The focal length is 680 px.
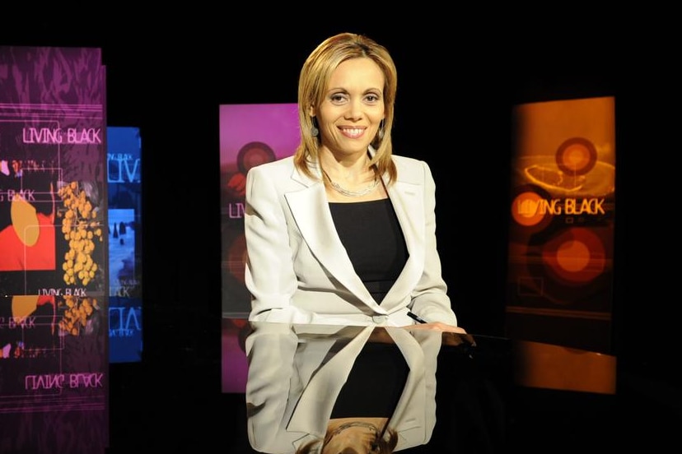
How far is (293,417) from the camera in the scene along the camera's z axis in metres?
0.85

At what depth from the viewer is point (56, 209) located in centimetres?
484

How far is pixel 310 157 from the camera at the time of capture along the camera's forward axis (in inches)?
74.2

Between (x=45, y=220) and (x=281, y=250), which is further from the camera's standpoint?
(x=45, y=220)

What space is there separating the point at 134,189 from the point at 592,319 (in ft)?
13.1

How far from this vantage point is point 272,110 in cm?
538

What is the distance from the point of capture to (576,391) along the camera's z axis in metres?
0.99

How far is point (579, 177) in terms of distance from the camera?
4793mm

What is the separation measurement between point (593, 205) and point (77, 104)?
369cm

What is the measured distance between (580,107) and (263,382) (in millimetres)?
4252

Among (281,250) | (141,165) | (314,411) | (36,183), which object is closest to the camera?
(314,411)

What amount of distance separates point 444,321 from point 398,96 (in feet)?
11.3

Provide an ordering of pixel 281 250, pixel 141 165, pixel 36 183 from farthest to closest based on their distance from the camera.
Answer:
pixel 141 165 > pixel 36 183 > pixel 281 250

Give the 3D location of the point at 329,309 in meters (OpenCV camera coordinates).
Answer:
(-0.03, 0.22, 1.77)

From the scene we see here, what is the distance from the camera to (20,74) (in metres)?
4.76

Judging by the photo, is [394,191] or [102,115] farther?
[102,115]

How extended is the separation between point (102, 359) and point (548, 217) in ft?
13.7

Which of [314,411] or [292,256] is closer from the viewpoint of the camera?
[314,411]

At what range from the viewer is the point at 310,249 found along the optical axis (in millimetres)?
1745

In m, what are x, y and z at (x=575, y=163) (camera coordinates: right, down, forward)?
(1.66, -0.45, 4.82)

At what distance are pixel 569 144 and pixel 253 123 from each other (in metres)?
2.40

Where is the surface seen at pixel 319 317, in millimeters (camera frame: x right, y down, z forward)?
(-56, 232, 1730)

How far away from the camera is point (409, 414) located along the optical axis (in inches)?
33.3
